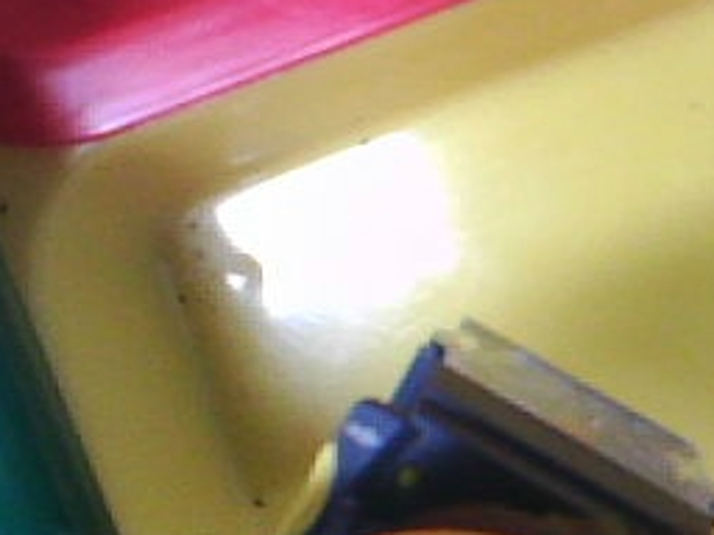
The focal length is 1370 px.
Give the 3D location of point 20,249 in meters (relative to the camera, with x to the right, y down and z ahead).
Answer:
(-0.048, -0.003, 0.199)

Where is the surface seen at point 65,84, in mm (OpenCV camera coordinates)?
(-42, -26, 200)

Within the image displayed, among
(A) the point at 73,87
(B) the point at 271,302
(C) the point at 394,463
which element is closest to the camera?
(C) the point at 394,463

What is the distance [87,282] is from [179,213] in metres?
0.027

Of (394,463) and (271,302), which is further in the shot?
(271,302)

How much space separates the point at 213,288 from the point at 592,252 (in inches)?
2.54

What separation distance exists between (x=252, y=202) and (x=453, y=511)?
0.435ft

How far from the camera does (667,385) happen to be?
22.7 centimetres

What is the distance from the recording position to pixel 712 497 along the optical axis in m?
0.117

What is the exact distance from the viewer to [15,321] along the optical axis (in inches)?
6.97

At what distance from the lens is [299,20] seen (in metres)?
0.198

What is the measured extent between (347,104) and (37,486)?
82mm

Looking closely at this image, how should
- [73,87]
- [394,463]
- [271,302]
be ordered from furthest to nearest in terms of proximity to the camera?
[271,302] → [73,87] → [394,463]

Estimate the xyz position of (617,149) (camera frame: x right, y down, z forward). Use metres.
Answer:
(0.043, -0.020, 0.226)

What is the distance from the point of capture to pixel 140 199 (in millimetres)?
222

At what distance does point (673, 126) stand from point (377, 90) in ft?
0.162

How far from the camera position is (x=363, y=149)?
23.0 centimetres

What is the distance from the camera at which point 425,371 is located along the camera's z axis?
11.0 centimetres

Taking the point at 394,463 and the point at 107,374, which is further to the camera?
the point at 107,374

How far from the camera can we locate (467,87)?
224 millimetres

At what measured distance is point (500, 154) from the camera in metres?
0.228

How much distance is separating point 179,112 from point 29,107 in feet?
0.069
